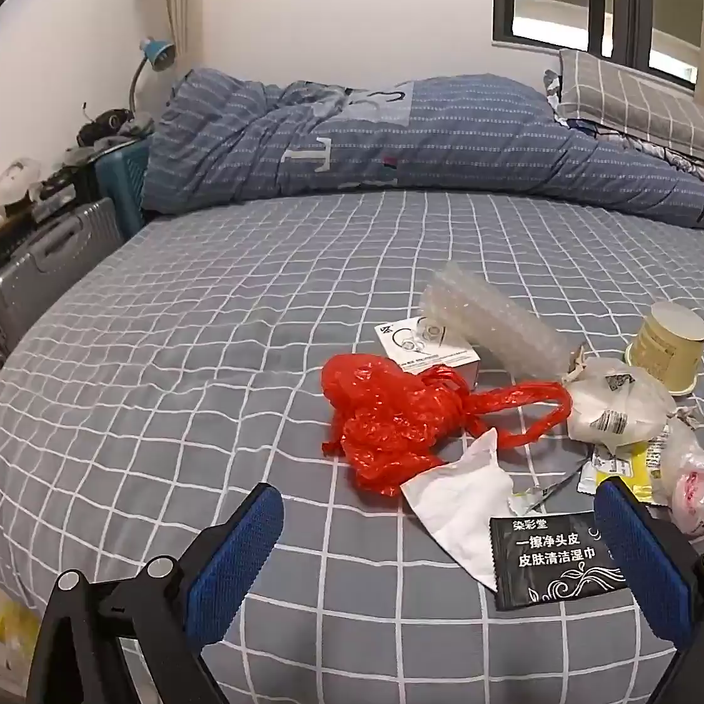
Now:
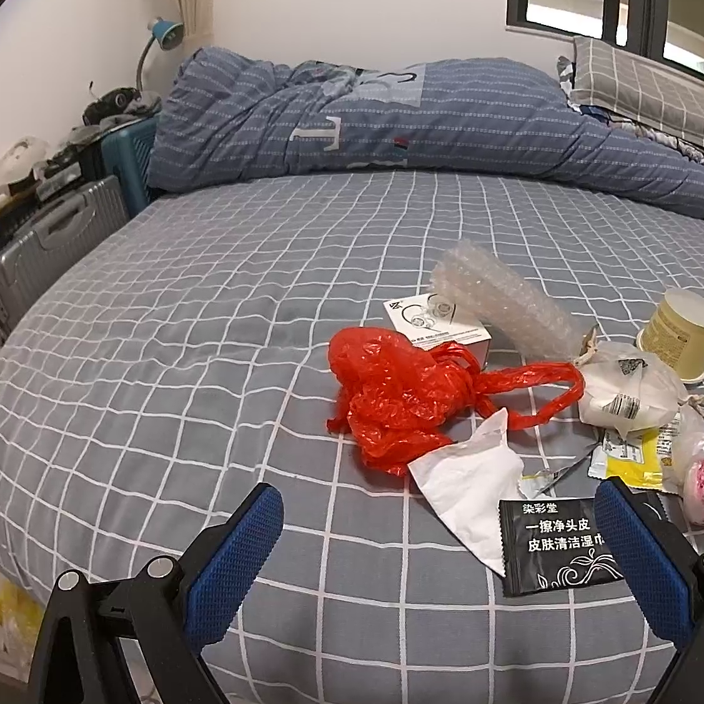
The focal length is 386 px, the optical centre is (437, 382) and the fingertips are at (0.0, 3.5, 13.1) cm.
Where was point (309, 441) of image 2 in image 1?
[305, 464]
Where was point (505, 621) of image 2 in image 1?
[498, 634]
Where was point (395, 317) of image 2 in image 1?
[386, 341]
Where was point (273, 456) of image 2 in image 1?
[271, 479]
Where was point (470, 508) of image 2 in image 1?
[462, 526]
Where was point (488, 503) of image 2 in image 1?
[479, 520]
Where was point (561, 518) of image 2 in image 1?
[551, 534]
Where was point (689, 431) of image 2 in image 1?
[677, 443]
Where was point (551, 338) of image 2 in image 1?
[538, 357]
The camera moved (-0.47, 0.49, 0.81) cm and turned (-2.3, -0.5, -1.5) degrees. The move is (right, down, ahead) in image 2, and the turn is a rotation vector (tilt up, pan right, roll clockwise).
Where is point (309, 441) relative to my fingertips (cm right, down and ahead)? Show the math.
Same point in image 1: (305, 464)
Lens distortion: small
Corrected for the turn = (305, 464) rotated by (2.3, 0.5, 1.5) degrees = (308, 444)
Parallax in y = 444 − 441 = 3 px, too small to triangulate
Depth by eye ≈ 25.9 cm
Right of the camera ≈ -9.0 cm
Down from the camera ≈ 4.2 cm
From the fingertips = (right, down, depth) − fingertips = (-9.0, 4.2, 25.9) − (0.0, 3.5, 13.1) = (-9.0, 0.7, 12.8) cm
Between the fingers? no
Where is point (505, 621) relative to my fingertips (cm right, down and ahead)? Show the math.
Same point in image 1: (498, 634)
Lens distortion: too large to triangulate
Depth by eye ≈ 18.1 cm
Right of the camera ≈ 3.8 cm
Down from the camera ≈ 13.2 cm
From the fingertips = (right, down, depth) − fingertips = (3.8, 13.2, 18.1) − (0.0, 3.5, 13.1) = (3.8, 9.7, 5.0) cm
Between the fingers? no
